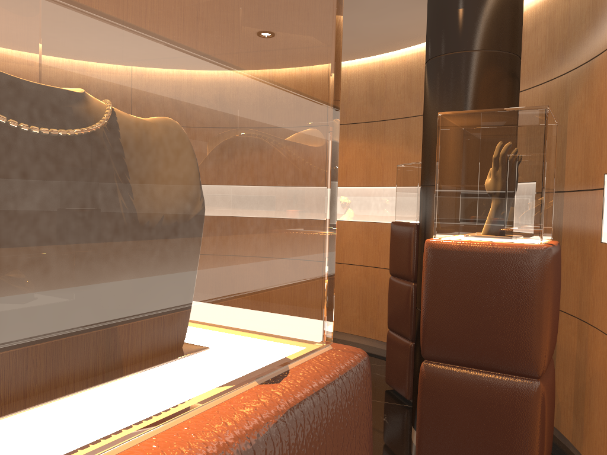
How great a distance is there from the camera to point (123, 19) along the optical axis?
0.24 meters

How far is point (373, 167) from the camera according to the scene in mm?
6021

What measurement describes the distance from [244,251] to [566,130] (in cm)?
389

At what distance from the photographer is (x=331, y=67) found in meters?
0.41

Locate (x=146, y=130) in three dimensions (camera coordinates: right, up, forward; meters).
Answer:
(-0.08, 0.05, 0.25)

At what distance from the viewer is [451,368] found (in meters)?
2.05

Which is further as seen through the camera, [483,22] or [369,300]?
[369,300]

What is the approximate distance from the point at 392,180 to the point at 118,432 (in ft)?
18.8

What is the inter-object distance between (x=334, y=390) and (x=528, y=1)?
4660 mm

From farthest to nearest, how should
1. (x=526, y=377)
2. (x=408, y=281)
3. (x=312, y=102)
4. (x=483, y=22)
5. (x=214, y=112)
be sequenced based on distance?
1. (x=408, y=281)
2. (x=483, y=22)
3. (x=526, y=377)
4. (x=312, y=102)
5. (x=214, y=112)

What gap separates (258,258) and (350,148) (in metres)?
5.99

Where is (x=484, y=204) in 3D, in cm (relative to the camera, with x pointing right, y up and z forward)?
(69, 9, 200)

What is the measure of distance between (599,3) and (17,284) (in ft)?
12.8

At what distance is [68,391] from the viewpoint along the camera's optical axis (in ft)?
0.73

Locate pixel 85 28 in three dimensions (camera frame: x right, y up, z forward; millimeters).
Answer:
(-91, 83, 220)

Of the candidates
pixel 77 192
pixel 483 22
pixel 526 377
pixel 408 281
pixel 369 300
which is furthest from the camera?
pixel 369 300

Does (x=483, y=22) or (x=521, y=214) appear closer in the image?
(x=521, y=214)

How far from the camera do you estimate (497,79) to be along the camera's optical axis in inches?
128

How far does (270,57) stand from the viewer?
34 cm

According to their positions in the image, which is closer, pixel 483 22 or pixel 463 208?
pixel 463 208

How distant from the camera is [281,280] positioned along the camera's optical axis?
1.19 ft

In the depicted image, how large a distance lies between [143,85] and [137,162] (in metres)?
0.04

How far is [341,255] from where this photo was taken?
20.7 feet
